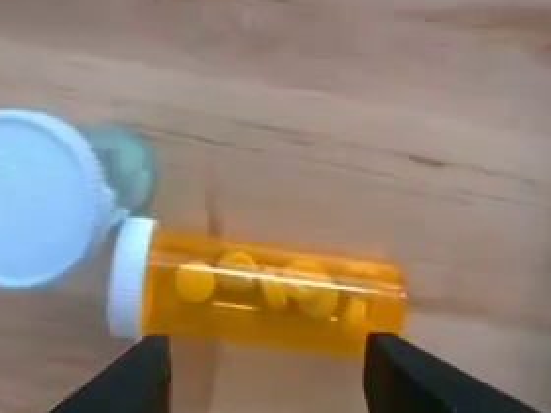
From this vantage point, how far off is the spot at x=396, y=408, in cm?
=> 9.2
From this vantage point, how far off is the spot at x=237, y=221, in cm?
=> 15.5
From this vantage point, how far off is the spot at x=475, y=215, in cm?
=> 15.5
